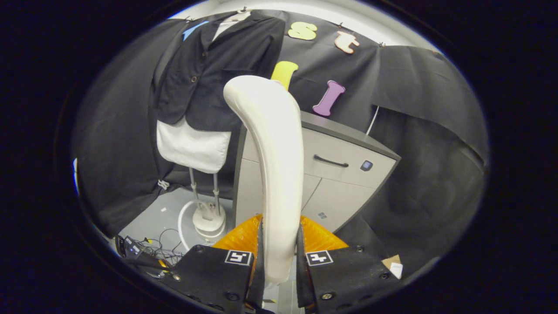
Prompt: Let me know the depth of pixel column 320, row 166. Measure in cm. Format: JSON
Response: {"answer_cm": 42.5}

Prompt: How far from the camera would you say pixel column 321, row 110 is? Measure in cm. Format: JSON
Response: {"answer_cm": 93.9}

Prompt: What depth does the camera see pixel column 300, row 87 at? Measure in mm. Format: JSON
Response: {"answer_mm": 809}

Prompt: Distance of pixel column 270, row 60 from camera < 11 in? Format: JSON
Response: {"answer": false}

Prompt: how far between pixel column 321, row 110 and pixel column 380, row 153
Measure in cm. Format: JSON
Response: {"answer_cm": 67.1}

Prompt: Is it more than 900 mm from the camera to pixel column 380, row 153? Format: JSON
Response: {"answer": false}

